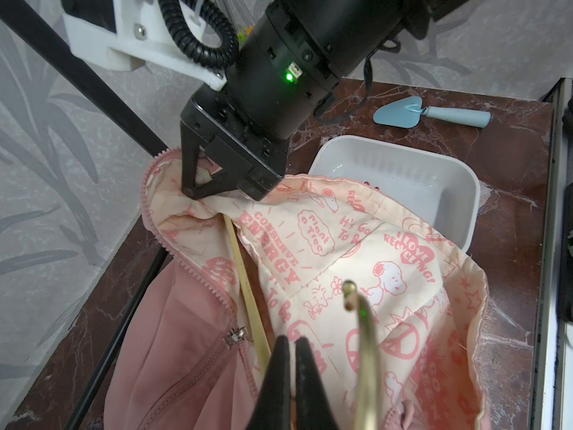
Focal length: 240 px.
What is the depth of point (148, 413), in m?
0.210
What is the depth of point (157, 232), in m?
0.197
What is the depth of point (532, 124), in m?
0.429
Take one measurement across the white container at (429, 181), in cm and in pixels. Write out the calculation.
Physical size ~ 24.1 cm
Edge pixels: (330, 140), (476, 213)
Apparent size = sqrt((476 - 330)**2 + (213 - 140)**2) = 163 px
